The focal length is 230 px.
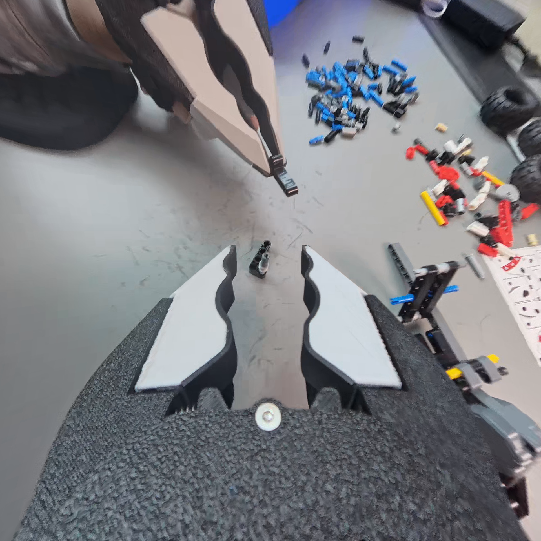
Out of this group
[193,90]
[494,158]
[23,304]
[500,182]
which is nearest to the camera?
[193,90]

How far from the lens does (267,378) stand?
0.167 meters

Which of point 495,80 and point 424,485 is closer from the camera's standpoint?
point 424,485

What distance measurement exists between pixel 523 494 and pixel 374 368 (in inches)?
7.07

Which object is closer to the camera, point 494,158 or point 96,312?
point 96,312

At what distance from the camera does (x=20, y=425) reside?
0.139 meters

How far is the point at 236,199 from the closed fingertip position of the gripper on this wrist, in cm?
8.7

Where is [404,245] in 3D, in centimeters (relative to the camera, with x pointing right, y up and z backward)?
(13.0, 2.5, -22.1)

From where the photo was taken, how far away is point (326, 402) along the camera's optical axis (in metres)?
0.058

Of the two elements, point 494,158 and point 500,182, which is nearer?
point 500,182

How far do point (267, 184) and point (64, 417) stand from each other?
0.232m

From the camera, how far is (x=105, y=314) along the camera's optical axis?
0.547 ft

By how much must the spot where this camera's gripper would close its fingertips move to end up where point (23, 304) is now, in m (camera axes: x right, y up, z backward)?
(-0.177, -0.038, -0.009)

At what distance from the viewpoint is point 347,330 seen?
0.078m

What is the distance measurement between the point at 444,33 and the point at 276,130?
43.8cm

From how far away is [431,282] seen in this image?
15.5cm

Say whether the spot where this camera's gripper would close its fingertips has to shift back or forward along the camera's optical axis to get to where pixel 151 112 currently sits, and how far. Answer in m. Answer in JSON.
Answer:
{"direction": "forward", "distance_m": 0.082}

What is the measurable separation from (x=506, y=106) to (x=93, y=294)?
1.568 ft

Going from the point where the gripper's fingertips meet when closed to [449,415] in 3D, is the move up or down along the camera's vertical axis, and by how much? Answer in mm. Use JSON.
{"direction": "down", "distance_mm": 50}

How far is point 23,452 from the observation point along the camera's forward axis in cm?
13.5

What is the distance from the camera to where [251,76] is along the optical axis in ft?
0.479

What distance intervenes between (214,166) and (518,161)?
368 millimetres

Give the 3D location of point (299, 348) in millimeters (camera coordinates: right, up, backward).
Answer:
(22, -61, -176)

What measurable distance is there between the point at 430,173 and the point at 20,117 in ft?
1.303

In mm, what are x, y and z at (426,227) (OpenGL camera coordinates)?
(158, 43, -231)

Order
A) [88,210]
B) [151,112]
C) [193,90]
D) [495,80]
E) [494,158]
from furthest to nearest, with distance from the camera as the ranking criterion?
[495,80] → [494,158] → [151,112] → [88,210] → [193,90]

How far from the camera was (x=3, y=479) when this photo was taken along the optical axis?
130 millimetres
